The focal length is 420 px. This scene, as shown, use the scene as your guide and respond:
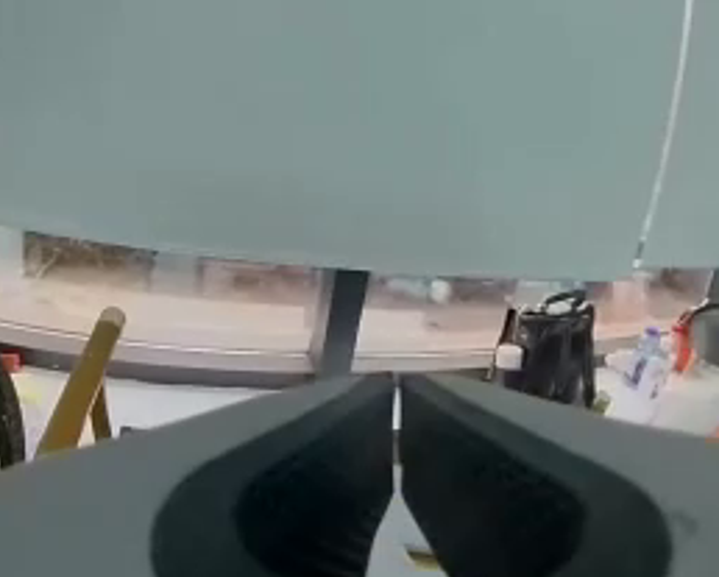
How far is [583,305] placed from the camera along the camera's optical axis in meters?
1.056

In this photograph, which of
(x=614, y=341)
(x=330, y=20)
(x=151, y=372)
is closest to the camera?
(x=330, y=20)

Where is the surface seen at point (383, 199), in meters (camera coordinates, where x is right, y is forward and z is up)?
(0.046, 0.820, 0.175)

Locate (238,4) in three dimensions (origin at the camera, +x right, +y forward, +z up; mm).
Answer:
(-222, 604, 477)

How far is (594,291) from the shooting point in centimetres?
156.6

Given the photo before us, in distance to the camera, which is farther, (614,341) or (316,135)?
(614,341)

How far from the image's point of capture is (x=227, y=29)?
24.37 inches

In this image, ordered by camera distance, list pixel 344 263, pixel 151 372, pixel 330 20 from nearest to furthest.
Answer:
pixel 330 20 → pixel 344 263 → pixel 151 372

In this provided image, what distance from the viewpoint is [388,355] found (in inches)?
47.17

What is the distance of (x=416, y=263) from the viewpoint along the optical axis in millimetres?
898

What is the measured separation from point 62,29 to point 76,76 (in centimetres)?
8.8

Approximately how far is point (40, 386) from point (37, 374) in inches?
1.56

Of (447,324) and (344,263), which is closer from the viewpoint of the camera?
(344,263)

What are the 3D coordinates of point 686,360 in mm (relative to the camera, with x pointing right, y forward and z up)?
(1164, 1321, -328)

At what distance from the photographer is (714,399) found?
3.533ft

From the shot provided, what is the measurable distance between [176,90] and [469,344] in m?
1.080

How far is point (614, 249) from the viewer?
41.44 inches

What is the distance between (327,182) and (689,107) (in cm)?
110.3

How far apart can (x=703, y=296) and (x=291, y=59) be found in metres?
1.944

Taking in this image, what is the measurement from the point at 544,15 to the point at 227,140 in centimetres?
72.9

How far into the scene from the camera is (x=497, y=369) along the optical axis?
3.500 ft

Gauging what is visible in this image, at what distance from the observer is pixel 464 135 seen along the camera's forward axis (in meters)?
0.805

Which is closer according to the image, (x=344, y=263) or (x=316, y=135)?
(x=316, y=135)
